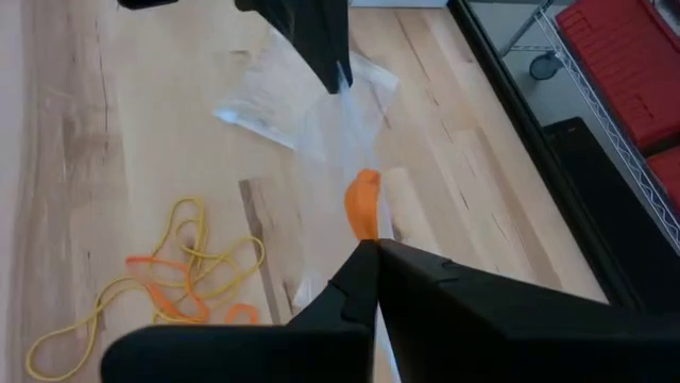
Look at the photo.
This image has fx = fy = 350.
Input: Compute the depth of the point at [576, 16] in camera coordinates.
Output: About 116.6 cm.
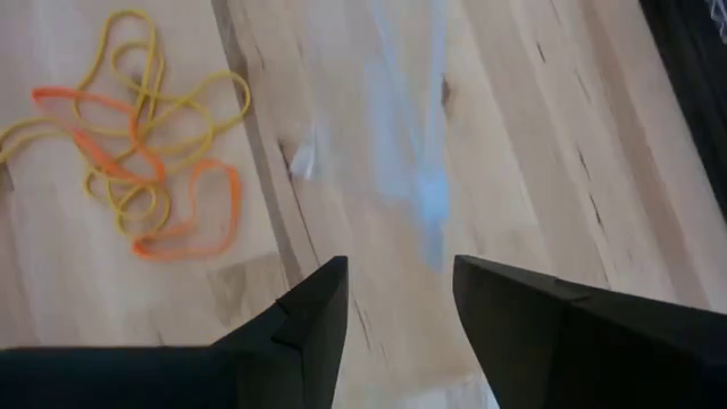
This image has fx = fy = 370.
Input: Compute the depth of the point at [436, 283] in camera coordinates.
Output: About 23.1 cm.
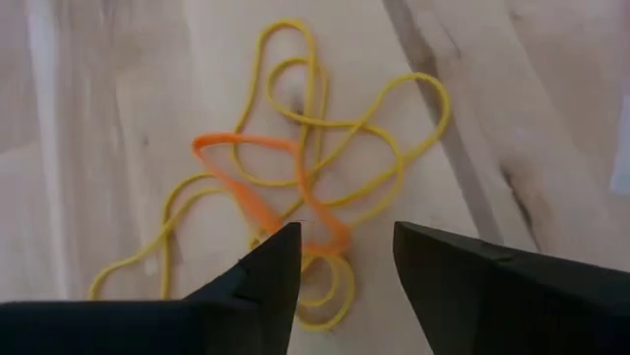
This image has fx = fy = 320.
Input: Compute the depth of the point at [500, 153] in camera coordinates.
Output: About 12.0 cm.
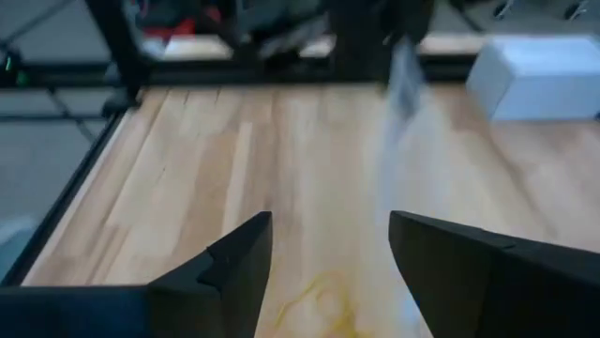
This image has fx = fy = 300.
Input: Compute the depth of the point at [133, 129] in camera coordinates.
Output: About 44.7 cm.
